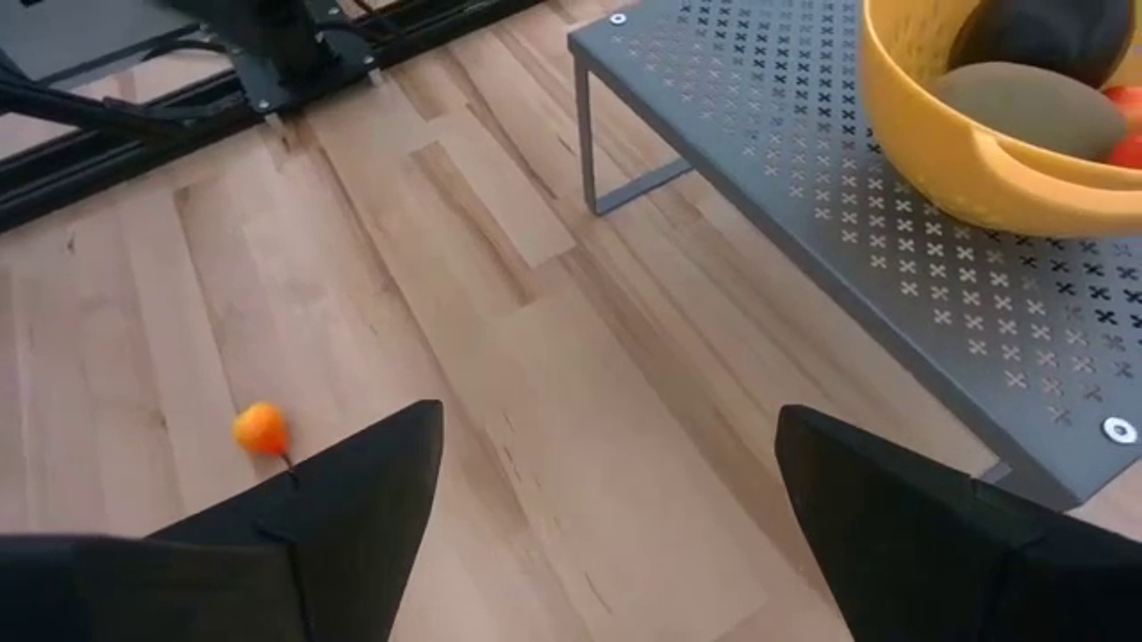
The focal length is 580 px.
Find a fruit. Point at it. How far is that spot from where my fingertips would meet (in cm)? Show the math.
Where the fingertips would meet: at (622, 423), depth ≈ 10.9 cm
Fruit: at (259, 425), depth ≈ 36.4 cm
Forward = object depth - fingertip depth = 36.4 - 10.9 = 25.5 cm
Right of the fingertips ≈ -20.5 cm
Down from the fingertips ≈ 4.5 cm
Straight-line distance = sqrt(forward^2 + right^2 + down^2) = sqrt(25.5^2 + (-20.5)^2 + 4.5^2) = 33.0 cm
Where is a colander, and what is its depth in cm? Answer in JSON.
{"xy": [1009, 186], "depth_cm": 15.9}
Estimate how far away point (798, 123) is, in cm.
28.3
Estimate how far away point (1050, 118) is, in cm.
19.6
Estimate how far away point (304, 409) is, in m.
0.397
